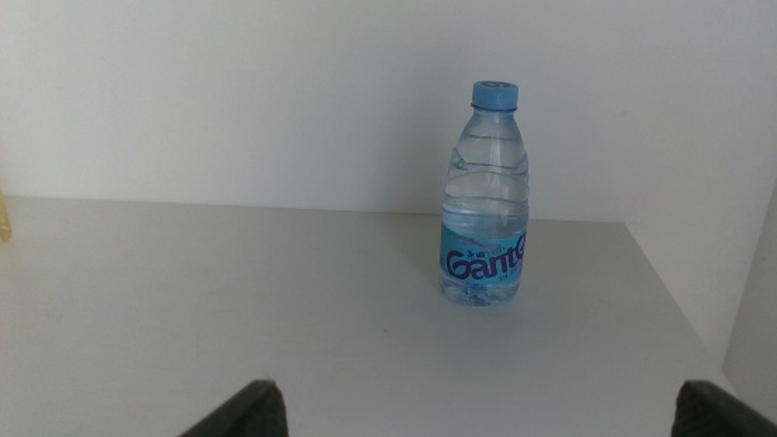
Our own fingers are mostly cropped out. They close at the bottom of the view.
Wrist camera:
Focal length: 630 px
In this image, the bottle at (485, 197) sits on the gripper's right.
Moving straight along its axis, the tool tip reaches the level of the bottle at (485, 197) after 0.357 metres.
